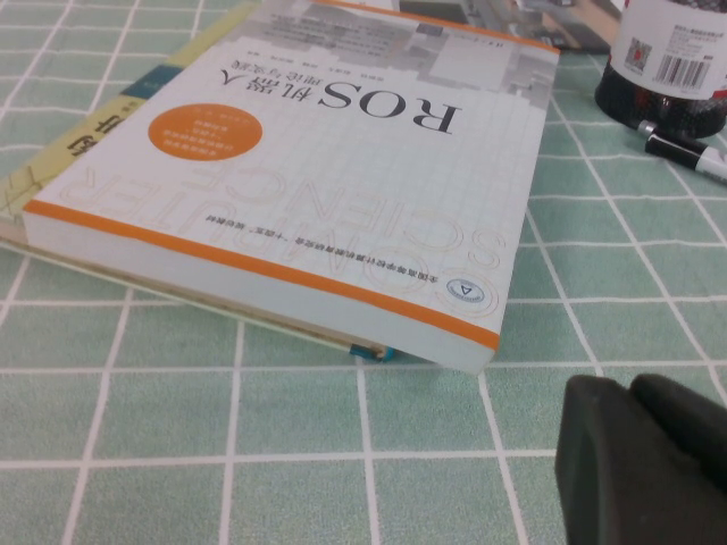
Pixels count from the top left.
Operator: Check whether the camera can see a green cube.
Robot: no
Operator: Give a pixel on a book, and its distance along the optical axis in metres.
Robot: (308, 193), 0.30 m
Operator: What's the length of the vector from pixel (407, 165) to pixel (524, 484)? Give it in metres. Roughly is fine.
Robot: 0.15 m
